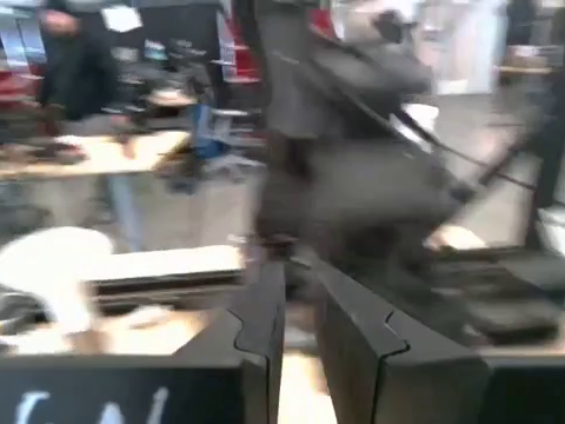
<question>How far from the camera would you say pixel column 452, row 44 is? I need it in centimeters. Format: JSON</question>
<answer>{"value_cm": 441.0}</answer>
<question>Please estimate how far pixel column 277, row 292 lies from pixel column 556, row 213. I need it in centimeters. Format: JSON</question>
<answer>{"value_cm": 58.0}</answer>
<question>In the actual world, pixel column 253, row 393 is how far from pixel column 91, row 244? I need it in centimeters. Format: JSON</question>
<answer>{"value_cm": 37.5}</answer>
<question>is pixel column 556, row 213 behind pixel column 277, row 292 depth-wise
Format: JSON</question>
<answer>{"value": true}</answer>
